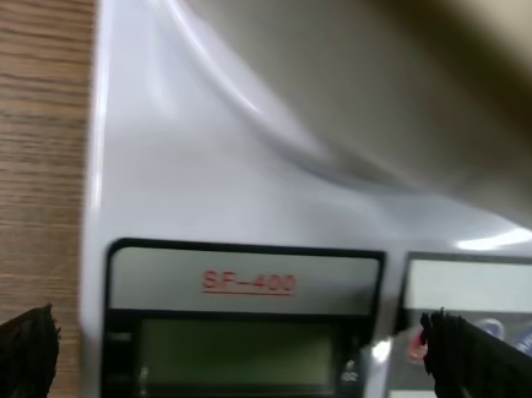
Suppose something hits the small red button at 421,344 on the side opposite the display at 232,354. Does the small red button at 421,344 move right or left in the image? Left
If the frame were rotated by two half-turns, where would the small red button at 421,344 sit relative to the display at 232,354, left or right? Right
